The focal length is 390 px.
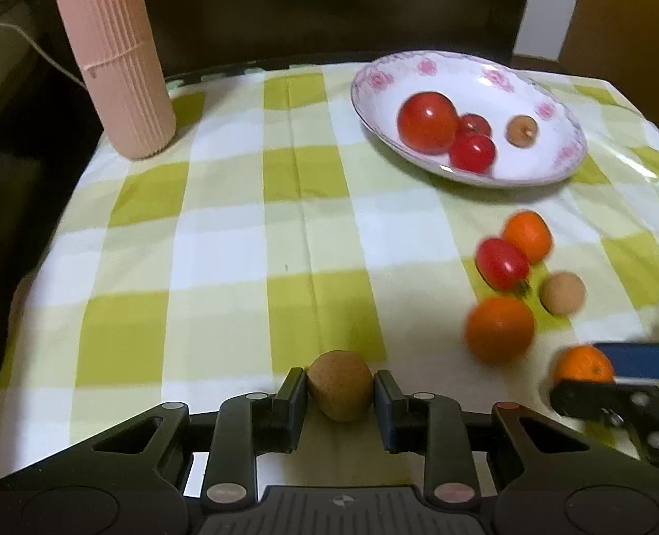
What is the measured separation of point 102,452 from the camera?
2.61 inches

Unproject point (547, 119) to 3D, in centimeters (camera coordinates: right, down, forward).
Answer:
(18.4, -13.0, 27.6)

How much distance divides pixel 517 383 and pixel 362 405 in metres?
0.089

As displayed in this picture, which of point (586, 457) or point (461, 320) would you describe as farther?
point (461, 320)

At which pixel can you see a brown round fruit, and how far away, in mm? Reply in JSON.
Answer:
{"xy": [339, 391], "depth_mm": 139}

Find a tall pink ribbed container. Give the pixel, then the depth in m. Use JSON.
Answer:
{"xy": [112, 49], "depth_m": 0.199}

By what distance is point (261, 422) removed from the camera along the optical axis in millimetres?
106

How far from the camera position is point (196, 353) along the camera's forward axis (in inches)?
7.24

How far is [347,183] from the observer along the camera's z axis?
25.5cm

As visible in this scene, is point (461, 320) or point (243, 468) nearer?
point (243, 468)

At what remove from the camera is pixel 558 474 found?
0.187 ft

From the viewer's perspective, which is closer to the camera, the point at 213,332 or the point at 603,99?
the point at 213,332

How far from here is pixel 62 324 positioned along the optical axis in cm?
19.1

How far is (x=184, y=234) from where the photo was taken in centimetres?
23.0

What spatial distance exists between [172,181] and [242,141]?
62 millimetres

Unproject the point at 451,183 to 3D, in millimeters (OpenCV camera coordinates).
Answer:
(84, -59, 254)

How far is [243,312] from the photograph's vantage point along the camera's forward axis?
198 mm

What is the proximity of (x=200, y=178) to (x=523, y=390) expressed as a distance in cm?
24.3

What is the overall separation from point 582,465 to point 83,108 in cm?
48.2
